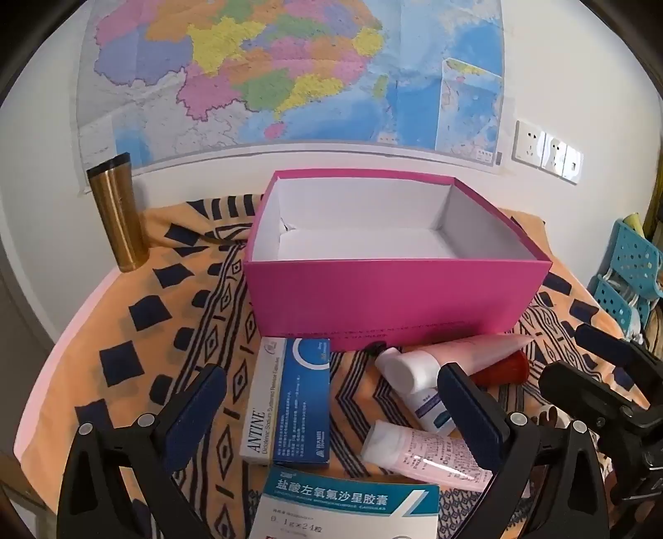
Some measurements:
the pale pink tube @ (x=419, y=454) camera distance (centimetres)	13.6
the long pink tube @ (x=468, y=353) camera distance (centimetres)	17.8
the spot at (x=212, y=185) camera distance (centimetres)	40.6
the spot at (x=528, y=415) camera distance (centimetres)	17.0
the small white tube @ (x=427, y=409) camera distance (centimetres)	18.1
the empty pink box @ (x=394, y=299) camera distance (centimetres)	19.7
